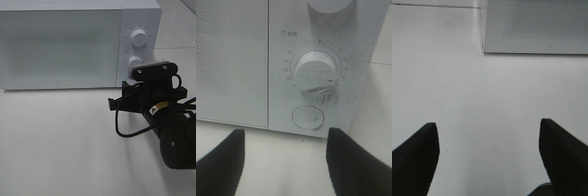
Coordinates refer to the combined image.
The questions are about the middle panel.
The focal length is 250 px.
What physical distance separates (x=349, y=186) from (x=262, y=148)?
14.1 centimetres

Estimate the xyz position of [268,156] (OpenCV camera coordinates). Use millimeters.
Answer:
(-23, 52, 218)

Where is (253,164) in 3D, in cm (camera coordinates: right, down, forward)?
(-3.5, 5.7, 20.9)

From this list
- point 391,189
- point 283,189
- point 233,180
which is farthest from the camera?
point 283,189

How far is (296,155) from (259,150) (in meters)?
0.034

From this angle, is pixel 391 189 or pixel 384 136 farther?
pixel 384 136

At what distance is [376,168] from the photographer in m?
0.082

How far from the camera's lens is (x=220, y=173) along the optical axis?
0.265 feet

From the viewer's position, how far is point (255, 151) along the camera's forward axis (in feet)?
0.725

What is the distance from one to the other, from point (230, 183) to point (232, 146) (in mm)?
14

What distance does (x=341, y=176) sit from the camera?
0.102m

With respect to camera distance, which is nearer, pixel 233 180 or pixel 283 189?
pixel 233 180

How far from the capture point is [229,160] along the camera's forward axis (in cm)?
9.0

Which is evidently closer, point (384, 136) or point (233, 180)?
point (233, 180)

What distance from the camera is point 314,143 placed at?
240mm

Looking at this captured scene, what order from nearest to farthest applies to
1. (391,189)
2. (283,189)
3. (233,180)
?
(391,189) → (233,180) → (283,189)

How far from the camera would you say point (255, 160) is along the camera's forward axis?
0.213m

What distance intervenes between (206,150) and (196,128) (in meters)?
0.037

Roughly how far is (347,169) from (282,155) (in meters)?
0.131

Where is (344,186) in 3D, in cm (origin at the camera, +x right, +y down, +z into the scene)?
(2.0, 3.5, 9.9)

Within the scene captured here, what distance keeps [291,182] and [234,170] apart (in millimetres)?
109

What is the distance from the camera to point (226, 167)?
0.287 feet

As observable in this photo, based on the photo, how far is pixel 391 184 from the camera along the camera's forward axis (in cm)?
7.1
